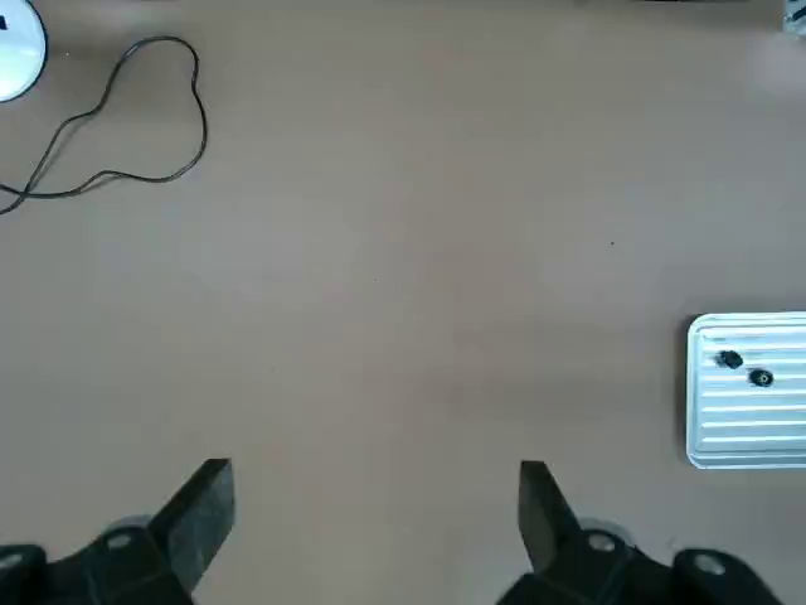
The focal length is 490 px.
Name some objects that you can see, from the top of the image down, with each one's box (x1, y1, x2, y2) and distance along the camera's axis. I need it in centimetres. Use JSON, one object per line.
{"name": "white ridged tray", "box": [686, 313, 806, 469], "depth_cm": 62.3}
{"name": "small black part", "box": [718, 350, 744, 369], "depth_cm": 61.0}
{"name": "small black part", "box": [749, 369, 775, 387], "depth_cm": 61.5}

